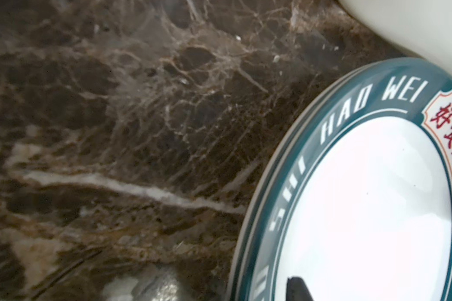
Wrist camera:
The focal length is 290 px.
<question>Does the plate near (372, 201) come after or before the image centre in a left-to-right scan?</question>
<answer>after</answer>
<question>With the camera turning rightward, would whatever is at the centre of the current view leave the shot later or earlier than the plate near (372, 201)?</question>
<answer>earlier</answer>
